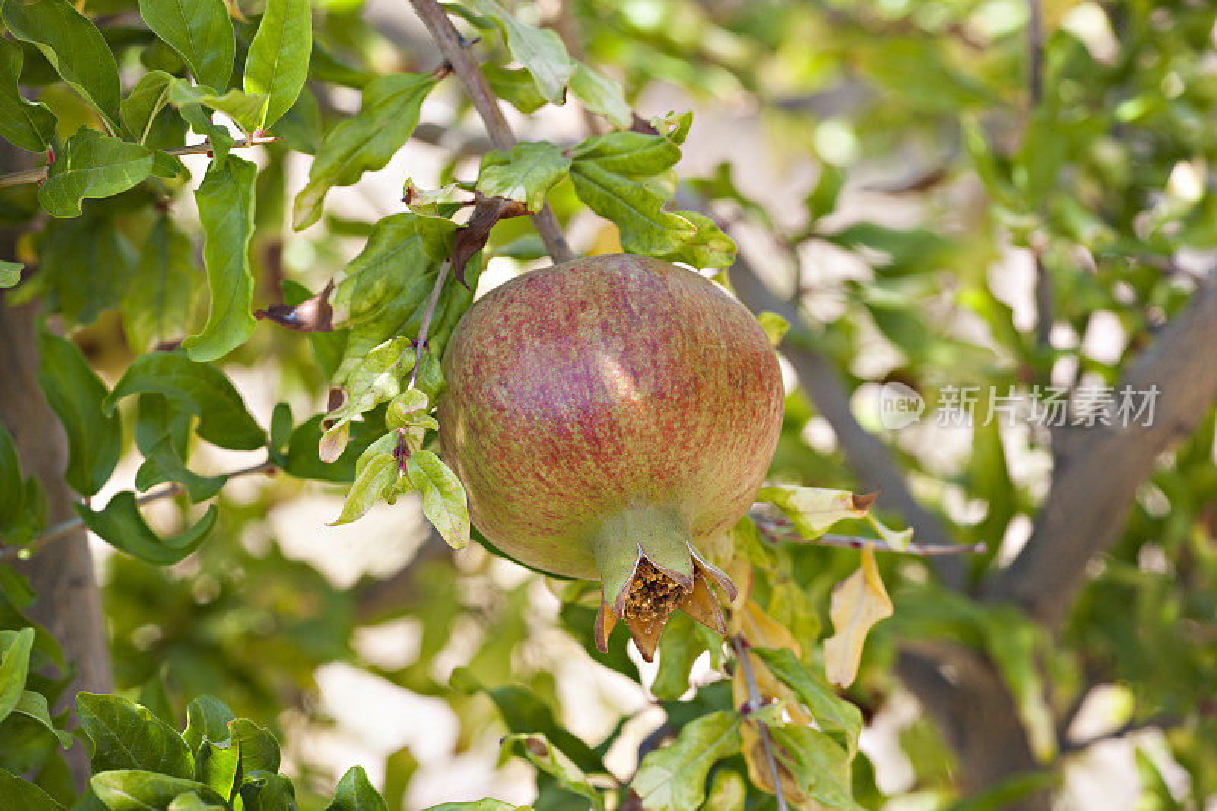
Euclidean distance the pomegranate calyx at pixel (653, 577) to the sunlit leaf at pixel (225, 257) = 5.3 in.
true length of the yellowing leaf at pixel (854, 618) = 1.6 in.
width across the thin twig at pixel (866, 542) = 0.1 in.
the yellowing leaf at pixel (854, 618) z-depth = 20.4 in.
estimated width of the yellowing leaf at pixel (854, 618) = 0.5 in.
gripper opening for the ripe pomegranate at pixel (613, 428) = 3.8 in.
the pomegranate calyx real width = 1.1 in.
range to the pomegranate calyx = 17.3 in.
